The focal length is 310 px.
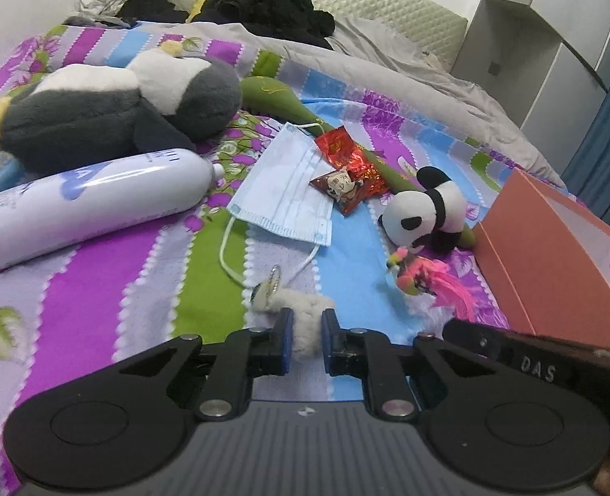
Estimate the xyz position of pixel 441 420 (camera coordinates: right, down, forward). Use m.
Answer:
(0.028, 0.036, 0.052)

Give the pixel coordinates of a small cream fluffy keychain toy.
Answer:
(304, 319)

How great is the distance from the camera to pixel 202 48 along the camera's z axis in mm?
467

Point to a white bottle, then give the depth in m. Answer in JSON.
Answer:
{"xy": [93, 203], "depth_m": 0.192}

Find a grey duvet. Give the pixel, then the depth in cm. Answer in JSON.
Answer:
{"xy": [391, 75], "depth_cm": 58.6}

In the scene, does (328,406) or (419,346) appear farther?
(419,346)

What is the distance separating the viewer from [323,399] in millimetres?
178

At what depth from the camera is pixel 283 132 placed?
0.36m

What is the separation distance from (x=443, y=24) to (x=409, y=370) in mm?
2130

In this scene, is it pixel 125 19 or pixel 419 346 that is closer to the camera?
pixel 419 346

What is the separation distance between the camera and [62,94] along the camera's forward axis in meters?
0.18

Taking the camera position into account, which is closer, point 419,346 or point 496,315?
point 419,346

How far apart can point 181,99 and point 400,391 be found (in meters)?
0.32

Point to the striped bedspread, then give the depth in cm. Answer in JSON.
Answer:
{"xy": [101, 315], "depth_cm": 16.0}

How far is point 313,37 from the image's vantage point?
0.76 m

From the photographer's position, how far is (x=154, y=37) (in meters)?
0.46

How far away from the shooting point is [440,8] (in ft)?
4.44

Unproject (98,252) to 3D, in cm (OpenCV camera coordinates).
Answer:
(-16.3, 0.4, 20.6)

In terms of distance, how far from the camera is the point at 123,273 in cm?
20.0

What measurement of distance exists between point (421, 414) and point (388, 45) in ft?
3.64

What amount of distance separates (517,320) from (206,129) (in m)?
0.39

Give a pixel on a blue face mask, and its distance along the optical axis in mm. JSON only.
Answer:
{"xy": [283, 187], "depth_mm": 307}
